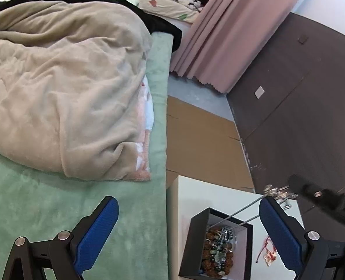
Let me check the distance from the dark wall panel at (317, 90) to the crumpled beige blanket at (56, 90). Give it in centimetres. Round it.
That's roughly 124 centimetres.
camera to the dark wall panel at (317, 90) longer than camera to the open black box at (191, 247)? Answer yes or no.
yes
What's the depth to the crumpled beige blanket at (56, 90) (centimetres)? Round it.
The crumpled beige blanket at (56, 90) sits about 28 centimetres away.
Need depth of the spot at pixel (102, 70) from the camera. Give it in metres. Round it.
Somewhere near 0.37 metres.
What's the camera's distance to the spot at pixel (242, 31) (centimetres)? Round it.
Maybe 128 centimetres.
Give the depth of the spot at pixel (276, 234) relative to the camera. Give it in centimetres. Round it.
I'd say 8 centimetres.
